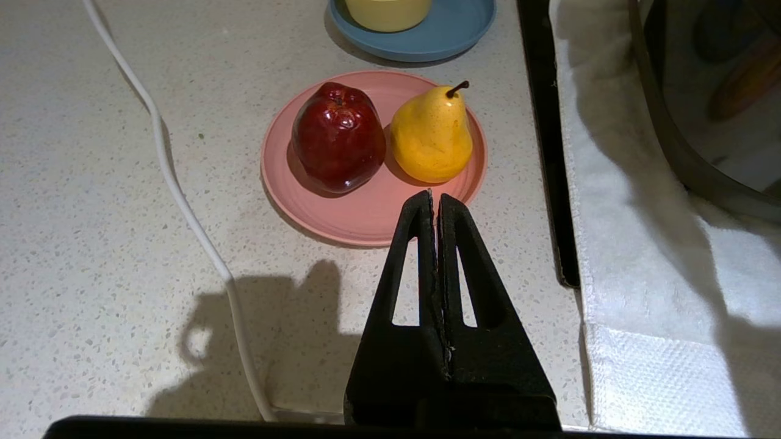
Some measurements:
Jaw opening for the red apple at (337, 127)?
7.5 centimetres
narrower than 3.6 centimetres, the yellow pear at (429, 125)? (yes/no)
No
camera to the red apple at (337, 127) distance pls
28.9 centimetres
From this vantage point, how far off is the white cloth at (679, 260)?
31.9 centimetres
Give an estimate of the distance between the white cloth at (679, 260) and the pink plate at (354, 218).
26.8 centimetres
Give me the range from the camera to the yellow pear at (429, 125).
30.2 centimetres
